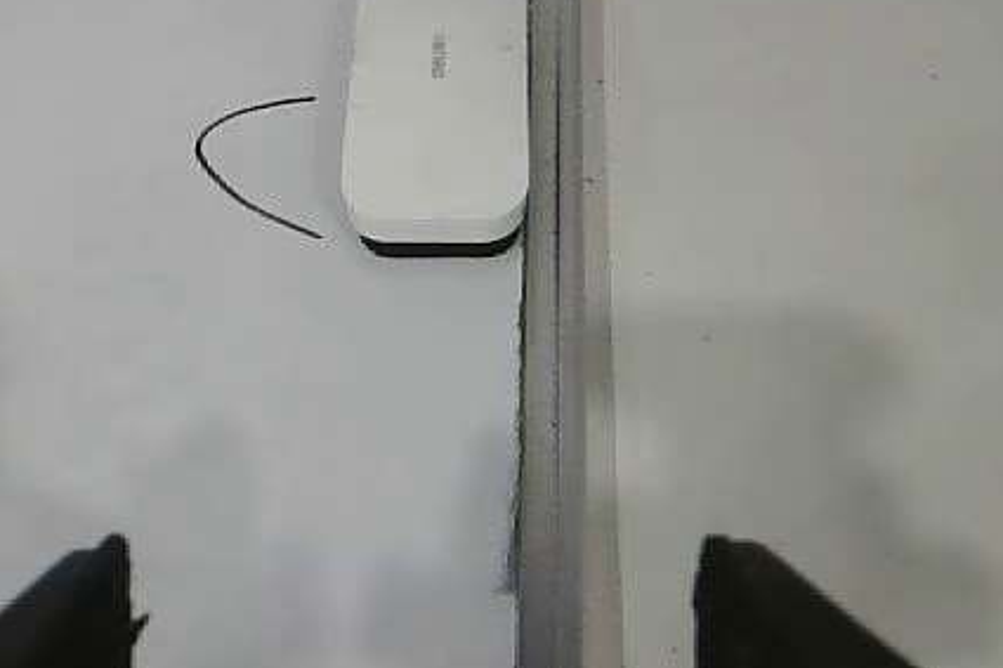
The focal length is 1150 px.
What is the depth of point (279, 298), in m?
0.361
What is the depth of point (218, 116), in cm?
40.9
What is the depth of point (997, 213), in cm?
37.7
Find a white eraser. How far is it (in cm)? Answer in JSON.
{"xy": [437, 114], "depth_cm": 39.0}
